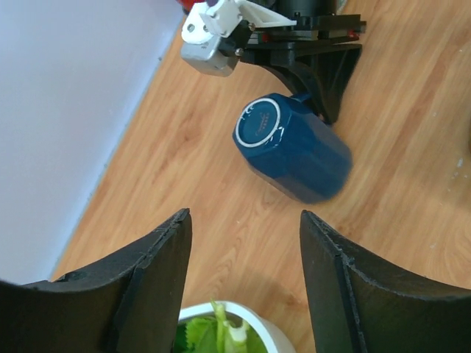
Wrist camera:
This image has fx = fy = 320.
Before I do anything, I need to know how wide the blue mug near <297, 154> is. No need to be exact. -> My estimate is 7 centimeters.
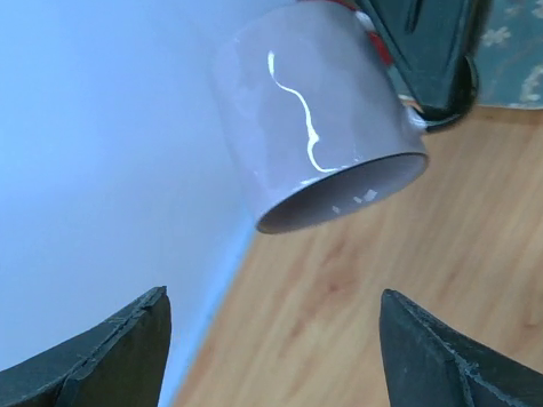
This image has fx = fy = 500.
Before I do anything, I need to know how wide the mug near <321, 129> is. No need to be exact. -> My estimate is 8 centimeters.
